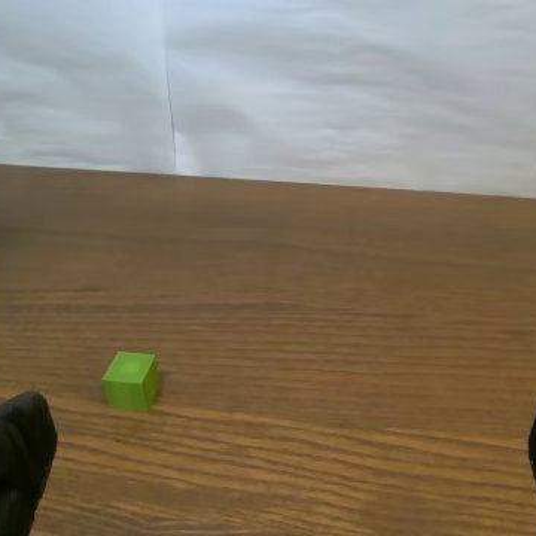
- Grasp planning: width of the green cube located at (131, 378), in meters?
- 0.034m
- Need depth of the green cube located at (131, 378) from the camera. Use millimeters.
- 308mm
